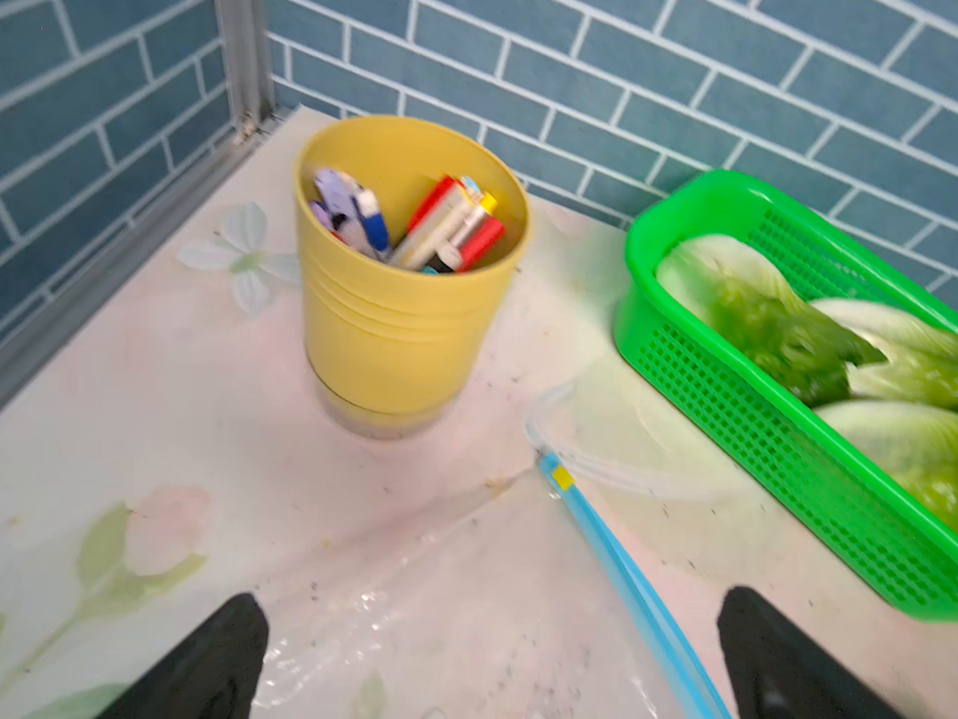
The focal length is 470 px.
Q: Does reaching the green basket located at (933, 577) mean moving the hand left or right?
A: right
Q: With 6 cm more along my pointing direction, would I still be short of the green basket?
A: yes
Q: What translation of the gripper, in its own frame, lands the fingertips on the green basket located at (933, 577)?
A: 28.7 cm right / 18.3 cm down / 14.1 cm forward
